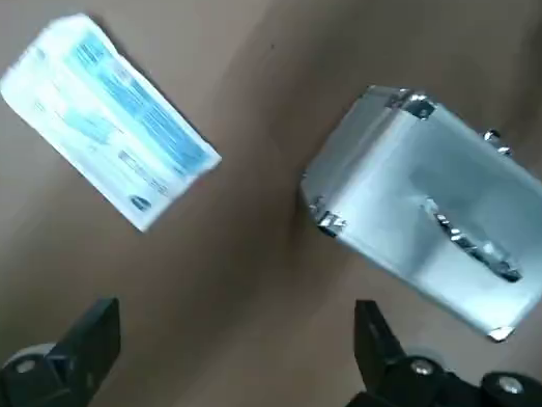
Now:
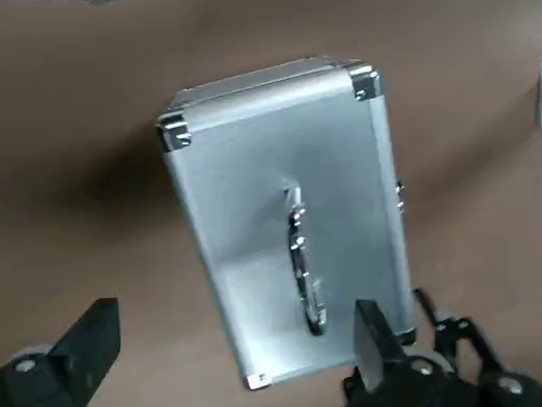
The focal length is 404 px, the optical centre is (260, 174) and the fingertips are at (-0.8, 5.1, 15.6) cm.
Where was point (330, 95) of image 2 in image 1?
[404, 131]
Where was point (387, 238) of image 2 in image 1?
[511, 178]
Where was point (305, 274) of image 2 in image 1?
[475, 247]
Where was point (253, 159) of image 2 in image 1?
[387, 202]
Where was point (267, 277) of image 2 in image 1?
[451, 261]
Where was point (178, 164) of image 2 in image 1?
[345, 238]
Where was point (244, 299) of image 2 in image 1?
[446, 285]
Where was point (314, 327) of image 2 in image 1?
[509, 276]
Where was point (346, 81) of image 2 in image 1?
[407, 114]
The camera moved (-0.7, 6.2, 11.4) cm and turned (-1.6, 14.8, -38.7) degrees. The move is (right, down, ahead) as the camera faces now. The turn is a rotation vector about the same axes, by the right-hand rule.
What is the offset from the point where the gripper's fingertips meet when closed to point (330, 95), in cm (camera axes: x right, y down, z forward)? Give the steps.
Match in image 1: (404, 131)
Lens distortion: small
Corrected for the turn = (404, 131) rotated by (1.6, -14.8, 38.7) degrees = (300, 184)
Parallax in y = 184 − 95 = 89 px
Pixels from centre = 184 − 174 = 10 px
Depth = (focal length × move down − pixels from centre × move ahead) / parallax = (404 × 6.2 − 10 × 11.4) / 89 = (2504.8 − 114) / 89 = 2390.8 / 89 = 26.9 cm
Right of the camera = (x − centre x) × depth / focal length = (330 − 260) × 26.9 / 404 = 4.7 cm
Down from the camera = (y − centre y) × depth / focal length = (95 − 174) × 26.9 / 404 = -5.3 cm
Offset = (right, down, depth) − fingertips = (4.7, -5.3, 26.9) − (-0.8, 5.1, 15.6) = (5.5, -10.4, 11.3) cm
Is that point where the fingertips would close? no
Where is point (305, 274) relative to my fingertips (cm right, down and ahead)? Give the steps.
Match in image 1: (475, 247)
Lens distortion: small
Corrected for the turn = (475, 247) rotated by (1.6, -14.8, 38.7) degrees = (282, 307)
Parallax in y = 307 − 274 = 33 px
Pixels from centre = 307 − 174 = 133 px
Depth = (focal length × move down − pixels from centre × move ahead) / parallax = (404 × 6.2 − 133 × 11.4) / 33 = (2504.8 − 1516.2) / 33 = 988.6 / 33 = 30.0 cm
Right of the camera = (x − centre x) × depth / focal length = (305 − 260) × 30.0 / 404 = 3.3 cm
Down from the camera = (y − centre y) × depth / focal length = (274 − 174) × 30.0 / 404 = 7.4 cm
Offset = (right, down, depth) − fingertips = (3.3, 7.4, 30.0) − (-0.8, 5.1, 15.6) = (4.1, 2.3, 14.4) cm
Is that point where the fingertips would close? no
